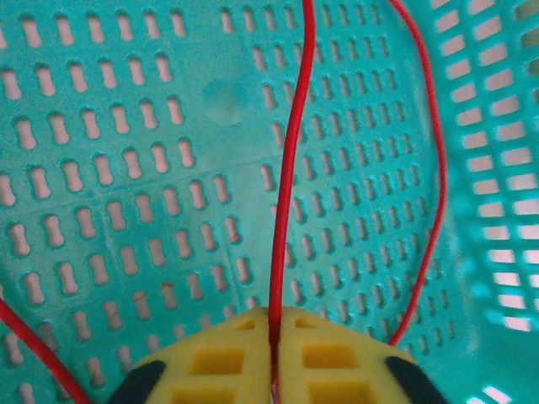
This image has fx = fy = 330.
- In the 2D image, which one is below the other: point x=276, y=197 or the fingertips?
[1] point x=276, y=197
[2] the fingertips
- 2
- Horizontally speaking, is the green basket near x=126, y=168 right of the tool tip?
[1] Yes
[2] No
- 2
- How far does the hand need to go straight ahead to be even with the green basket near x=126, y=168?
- 3.2 centimeters
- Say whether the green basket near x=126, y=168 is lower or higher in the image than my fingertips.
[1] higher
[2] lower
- 1
